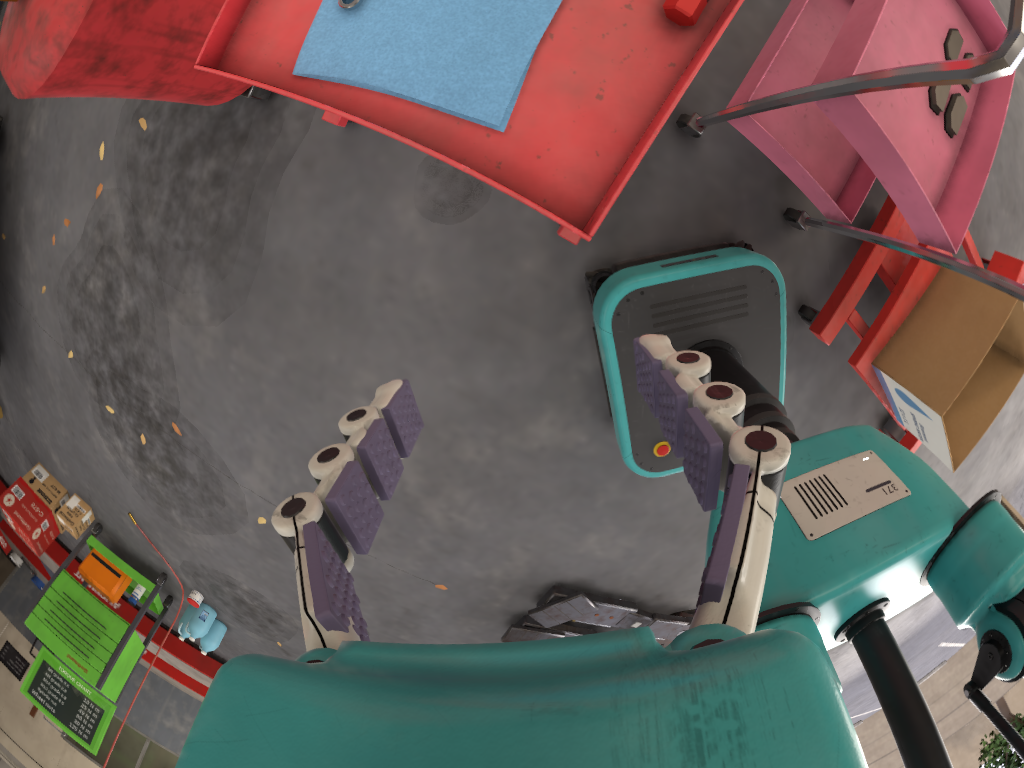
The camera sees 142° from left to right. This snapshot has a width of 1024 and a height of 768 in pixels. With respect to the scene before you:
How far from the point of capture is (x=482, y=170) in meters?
0.299

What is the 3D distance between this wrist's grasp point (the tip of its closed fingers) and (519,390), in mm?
1061

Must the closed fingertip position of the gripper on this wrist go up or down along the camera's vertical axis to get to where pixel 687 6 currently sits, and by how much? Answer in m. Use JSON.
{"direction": "up", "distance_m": 0.297}

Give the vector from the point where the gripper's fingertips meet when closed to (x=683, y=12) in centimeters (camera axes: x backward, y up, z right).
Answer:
(-5.8, 29.2, 12.8)

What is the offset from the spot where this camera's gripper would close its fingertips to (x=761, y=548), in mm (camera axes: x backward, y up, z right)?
(86, -26, 43)

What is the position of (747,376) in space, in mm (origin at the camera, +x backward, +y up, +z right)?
(-736, 15, 471)

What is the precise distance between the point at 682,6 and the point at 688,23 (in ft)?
0.058

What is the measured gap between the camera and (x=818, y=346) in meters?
1.107

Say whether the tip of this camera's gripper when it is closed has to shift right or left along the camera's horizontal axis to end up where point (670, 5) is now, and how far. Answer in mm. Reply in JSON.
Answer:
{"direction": "right", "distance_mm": 119}

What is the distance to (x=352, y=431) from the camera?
0.430ft

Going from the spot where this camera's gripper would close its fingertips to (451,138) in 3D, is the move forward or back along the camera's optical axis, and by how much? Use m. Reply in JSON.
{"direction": "forward", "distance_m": 0.137}

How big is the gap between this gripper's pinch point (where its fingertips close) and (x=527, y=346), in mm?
1005

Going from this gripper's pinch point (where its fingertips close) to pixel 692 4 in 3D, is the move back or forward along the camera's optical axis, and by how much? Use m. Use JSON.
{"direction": "forward", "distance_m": 0.053}

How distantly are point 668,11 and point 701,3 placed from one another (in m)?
0.030

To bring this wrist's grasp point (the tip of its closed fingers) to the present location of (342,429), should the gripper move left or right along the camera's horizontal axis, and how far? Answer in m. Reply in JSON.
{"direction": "left", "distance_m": 0.062}

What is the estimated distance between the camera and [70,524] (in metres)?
1.524

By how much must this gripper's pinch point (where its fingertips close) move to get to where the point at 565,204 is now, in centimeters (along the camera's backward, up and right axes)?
(-16.0, 15.0, 3.9)

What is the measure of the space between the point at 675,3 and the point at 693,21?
2.1cm

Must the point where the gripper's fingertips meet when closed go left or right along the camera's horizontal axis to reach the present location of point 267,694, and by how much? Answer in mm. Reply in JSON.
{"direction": "left", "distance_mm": 35}

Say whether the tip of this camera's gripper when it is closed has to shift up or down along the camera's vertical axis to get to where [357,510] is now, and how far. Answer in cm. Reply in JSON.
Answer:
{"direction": "down", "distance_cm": 3.0}
